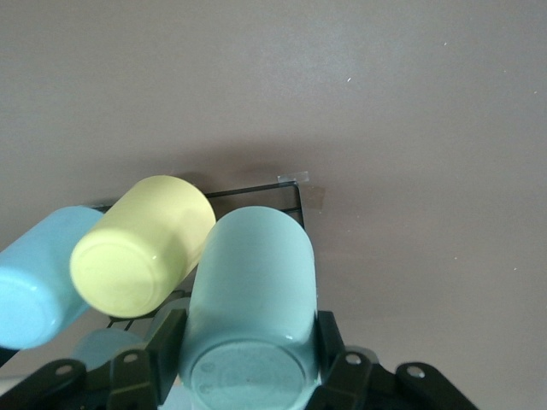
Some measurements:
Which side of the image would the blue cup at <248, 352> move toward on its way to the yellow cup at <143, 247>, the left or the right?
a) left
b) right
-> a)
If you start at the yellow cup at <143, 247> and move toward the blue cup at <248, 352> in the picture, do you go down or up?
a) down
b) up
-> a)
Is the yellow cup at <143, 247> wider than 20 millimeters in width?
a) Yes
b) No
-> a)
